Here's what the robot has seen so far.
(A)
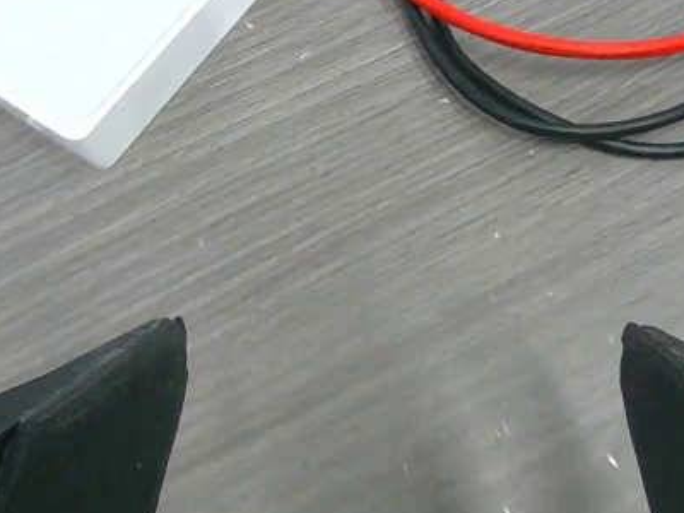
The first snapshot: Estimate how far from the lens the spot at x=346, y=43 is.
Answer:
About 26.8 centimeters.
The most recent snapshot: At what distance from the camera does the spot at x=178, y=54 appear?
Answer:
About 25.7 centimeters.
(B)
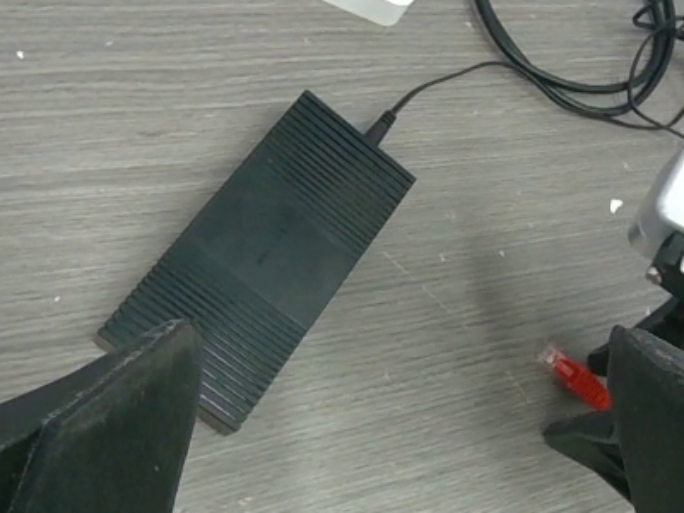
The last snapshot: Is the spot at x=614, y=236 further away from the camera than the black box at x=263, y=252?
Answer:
Yes.
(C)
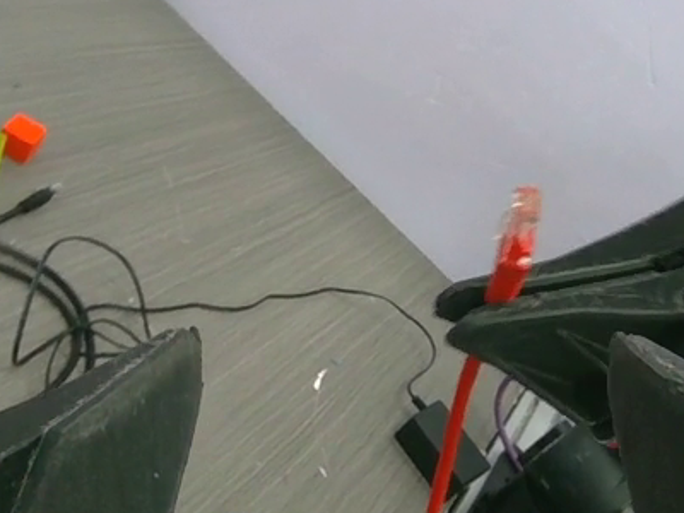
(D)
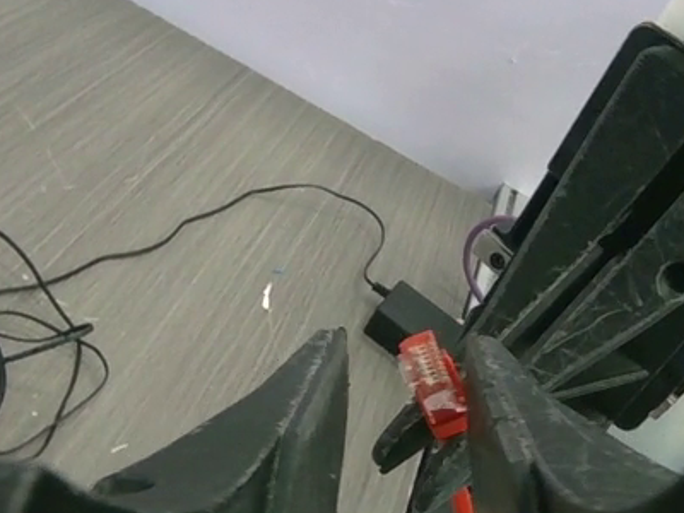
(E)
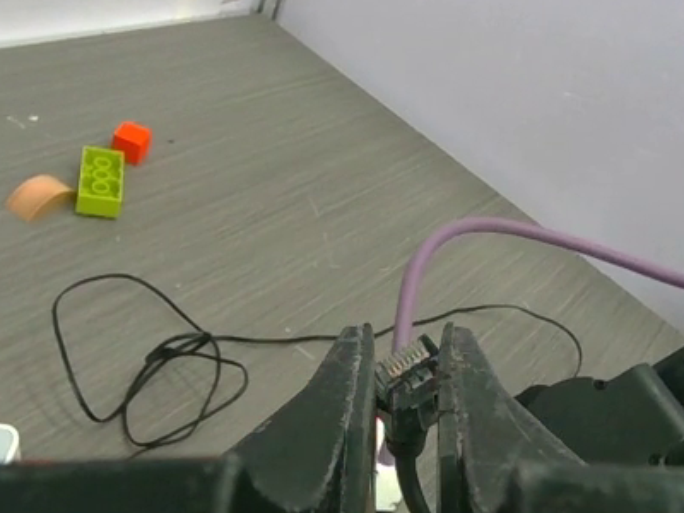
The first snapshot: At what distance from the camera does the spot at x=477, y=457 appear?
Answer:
About 21.3 centimeters.
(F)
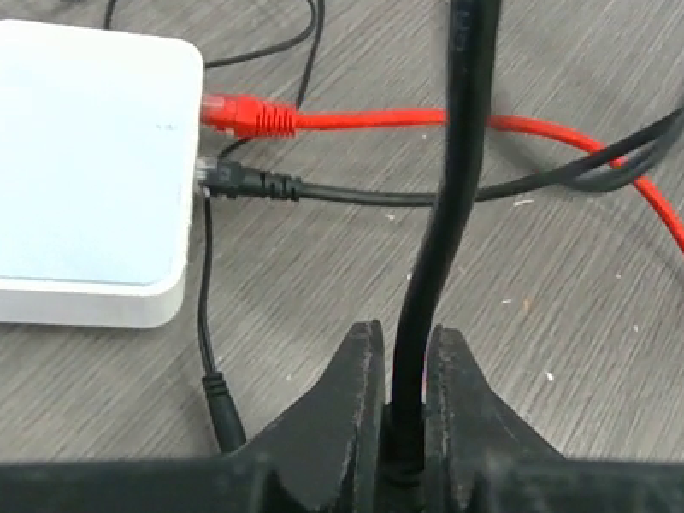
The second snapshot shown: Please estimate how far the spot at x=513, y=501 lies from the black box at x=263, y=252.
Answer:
About 16.8 centimeters.
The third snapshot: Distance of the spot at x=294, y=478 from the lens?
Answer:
About 54.4 centimeters.
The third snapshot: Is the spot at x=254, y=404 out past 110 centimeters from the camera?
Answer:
No.
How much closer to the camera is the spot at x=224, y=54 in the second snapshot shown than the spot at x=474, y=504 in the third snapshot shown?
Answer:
24.8 centimeters.
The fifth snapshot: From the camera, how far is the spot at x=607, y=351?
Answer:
About 70.5 centimeters.
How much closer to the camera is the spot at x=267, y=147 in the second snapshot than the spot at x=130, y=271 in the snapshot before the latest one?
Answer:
26.1 centimeters.
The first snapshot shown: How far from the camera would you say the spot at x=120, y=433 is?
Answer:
About 12.0 centimeters.
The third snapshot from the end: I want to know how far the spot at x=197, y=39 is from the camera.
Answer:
About 78.9 centimeters.
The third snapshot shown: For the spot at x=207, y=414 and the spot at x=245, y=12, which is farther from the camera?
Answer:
The spot at x=245, y=12.
